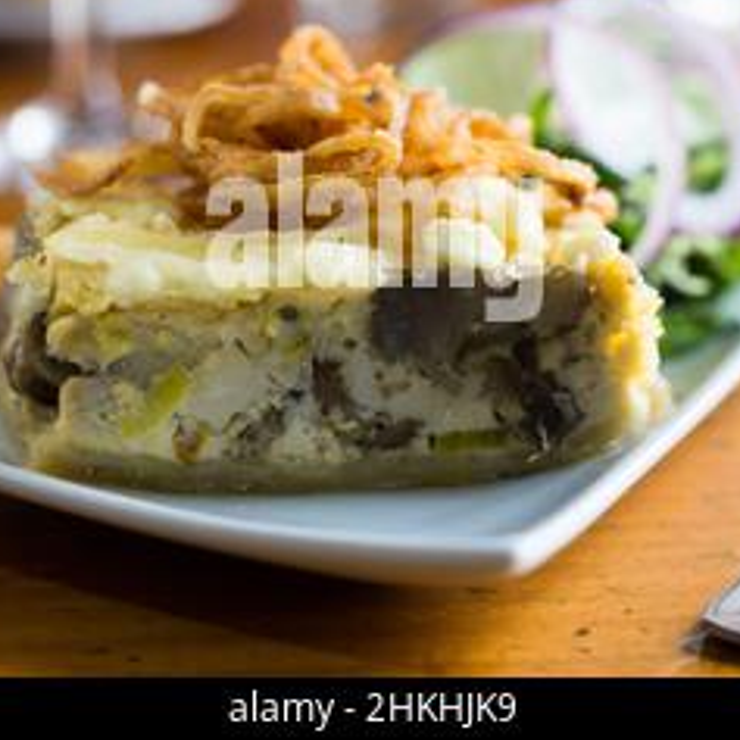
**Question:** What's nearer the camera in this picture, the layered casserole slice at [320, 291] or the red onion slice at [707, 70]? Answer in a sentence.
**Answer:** Of the two, the layered casserole slice at [320, 291] and the red onion slice at [707, 70], the one nearest the camera is the layered casserole slice.

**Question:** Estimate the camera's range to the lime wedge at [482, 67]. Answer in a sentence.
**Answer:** Relative to the camera, the lime wedge at [482, 67] sits at a depth of 70.4 cm.

